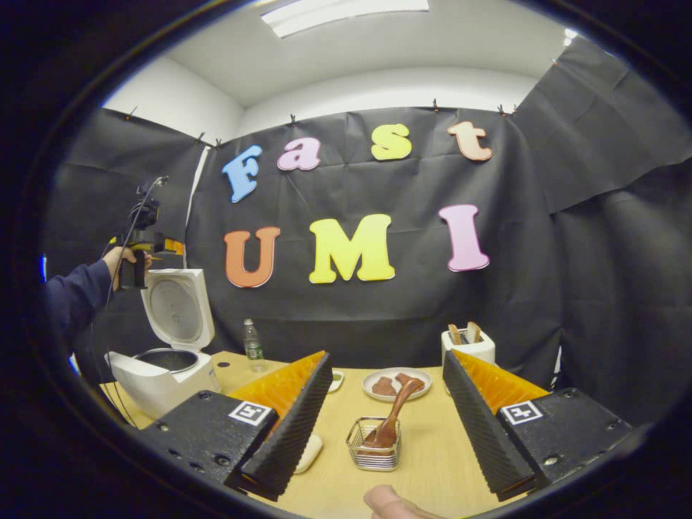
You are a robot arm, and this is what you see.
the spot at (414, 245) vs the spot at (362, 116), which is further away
The spot at (362, 116)
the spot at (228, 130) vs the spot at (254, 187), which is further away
The spot at (228, 130)
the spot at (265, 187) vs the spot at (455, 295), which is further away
The spot at (265, 187)
